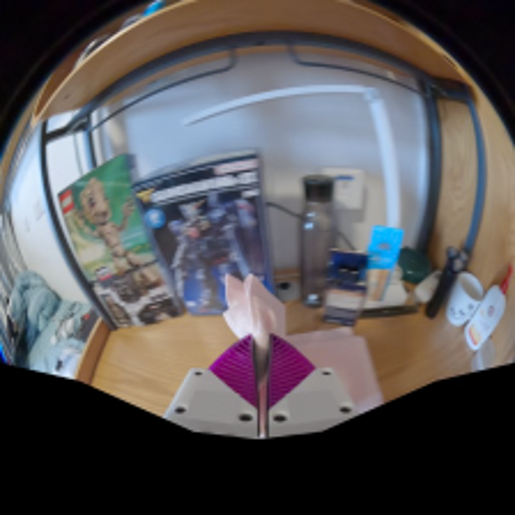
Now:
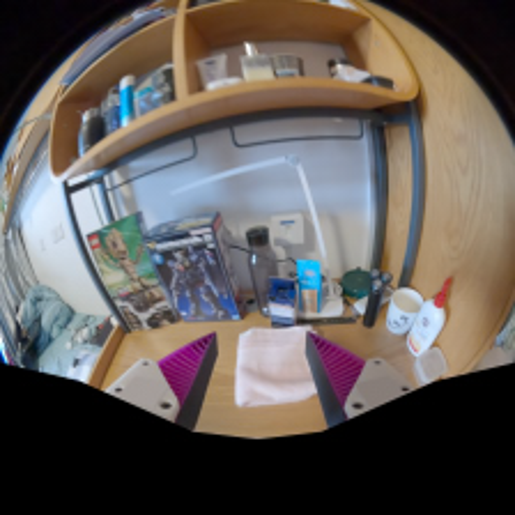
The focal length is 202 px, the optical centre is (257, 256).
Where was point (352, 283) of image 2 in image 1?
[407, 265]
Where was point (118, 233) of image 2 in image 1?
[98, 184]
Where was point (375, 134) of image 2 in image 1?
[429, 102]
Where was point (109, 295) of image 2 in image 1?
[86, 279]
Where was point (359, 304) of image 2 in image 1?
[422, 289]
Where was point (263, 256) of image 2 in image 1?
[323, 217]
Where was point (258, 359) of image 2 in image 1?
hidden
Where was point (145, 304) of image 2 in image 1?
[135, 291]
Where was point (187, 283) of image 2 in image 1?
[201, 259]
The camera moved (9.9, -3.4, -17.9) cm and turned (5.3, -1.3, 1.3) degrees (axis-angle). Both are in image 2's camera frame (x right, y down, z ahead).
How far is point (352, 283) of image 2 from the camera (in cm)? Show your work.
Same point in image 1: (407, 265)
Lens distortion: too large to triangulate
Depth ≈ 56.8 cm
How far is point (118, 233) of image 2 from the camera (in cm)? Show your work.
Same point in image 1: (98, 184)
Lens distortion: too large to triangulate
Depth ≈ 45.4 cm
